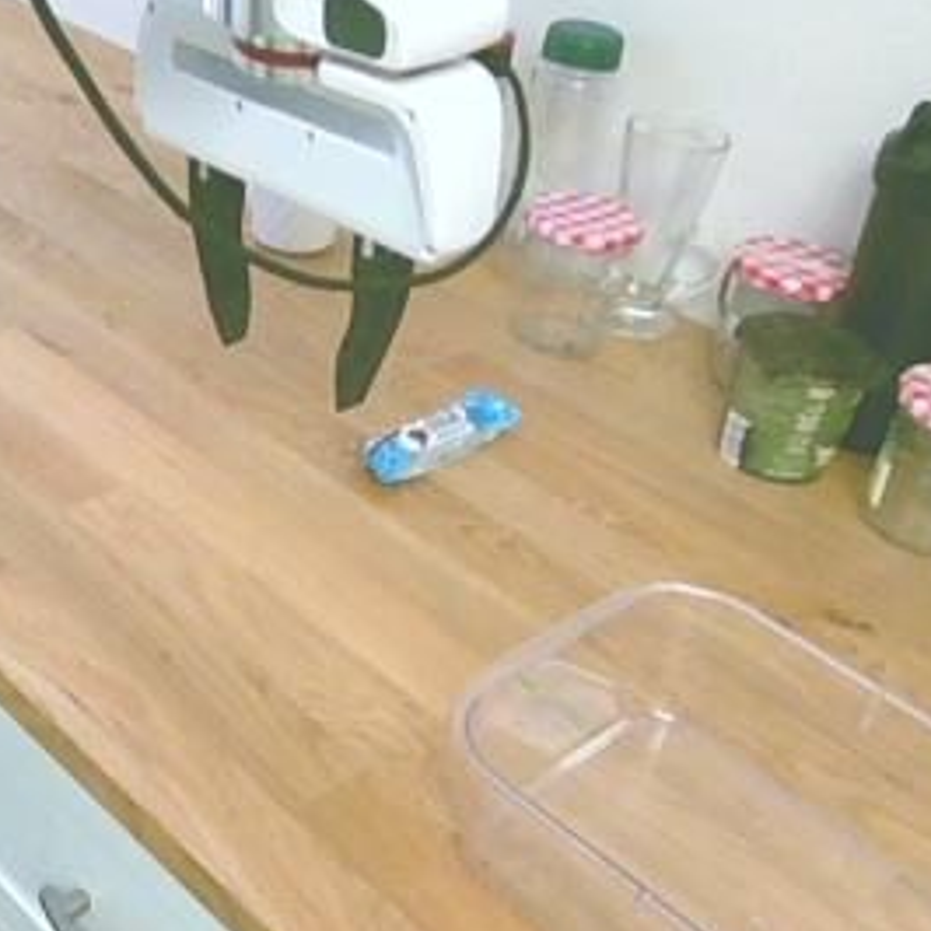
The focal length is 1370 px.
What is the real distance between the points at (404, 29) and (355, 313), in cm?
13.8
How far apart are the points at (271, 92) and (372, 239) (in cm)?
7.7
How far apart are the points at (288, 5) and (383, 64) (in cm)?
4.7
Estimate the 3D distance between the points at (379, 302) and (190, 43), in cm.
14.4
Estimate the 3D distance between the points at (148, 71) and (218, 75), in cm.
4.8
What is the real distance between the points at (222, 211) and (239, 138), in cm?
4.8
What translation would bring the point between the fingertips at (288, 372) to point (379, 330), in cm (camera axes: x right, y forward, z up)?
4.2, -5.7, 1.1
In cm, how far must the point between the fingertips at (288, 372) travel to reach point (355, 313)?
7.7
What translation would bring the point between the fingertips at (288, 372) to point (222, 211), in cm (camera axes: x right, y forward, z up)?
-3.2, -2.9, 7.2
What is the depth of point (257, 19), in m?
0.540
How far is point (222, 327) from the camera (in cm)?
69.2
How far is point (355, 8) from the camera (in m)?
0.512
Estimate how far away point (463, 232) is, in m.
0.557
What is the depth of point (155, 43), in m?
0.627
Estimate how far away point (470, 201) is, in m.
0.551
